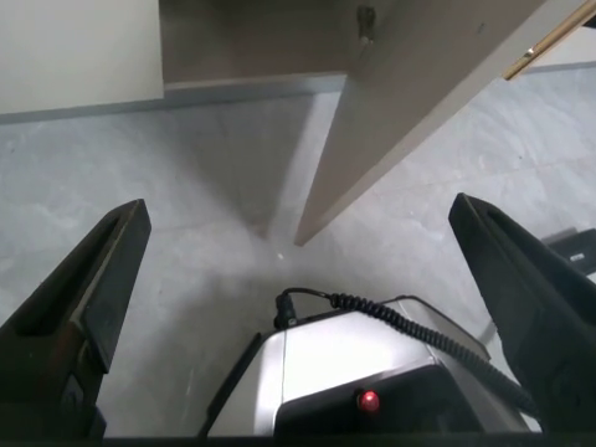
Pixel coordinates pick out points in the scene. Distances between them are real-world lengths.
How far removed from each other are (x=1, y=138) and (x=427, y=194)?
0.90 m

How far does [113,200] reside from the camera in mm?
755

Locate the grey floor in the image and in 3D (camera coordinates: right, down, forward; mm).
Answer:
[124, 137], at (-348, -173, 795)

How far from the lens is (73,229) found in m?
0.72

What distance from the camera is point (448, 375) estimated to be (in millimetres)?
584

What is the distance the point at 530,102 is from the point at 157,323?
3.746ft

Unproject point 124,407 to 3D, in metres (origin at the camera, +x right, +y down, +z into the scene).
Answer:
(-0.295, 0.314, 0.665)

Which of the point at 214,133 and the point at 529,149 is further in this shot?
the point at 529,149

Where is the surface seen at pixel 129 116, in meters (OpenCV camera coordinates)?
(-0.342, -0.218, 0.806)

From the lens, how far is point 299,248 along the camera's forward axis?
0.84 metres

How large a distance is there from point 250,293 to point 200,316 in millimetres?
104

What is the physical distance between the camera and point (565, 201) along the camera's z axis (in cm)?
109.5

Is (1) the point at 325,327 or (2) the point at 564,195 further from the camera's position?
(2) the point at 564,195

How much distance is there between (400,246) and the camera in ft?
3.01

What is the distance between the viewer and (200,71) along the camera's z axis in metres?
0.73

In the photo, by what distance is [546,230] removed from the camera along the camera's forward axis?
1.05m

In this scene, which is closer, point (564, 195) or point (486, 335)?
point (486, 335)

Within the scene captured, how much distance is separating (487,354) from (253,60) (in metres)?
0.64
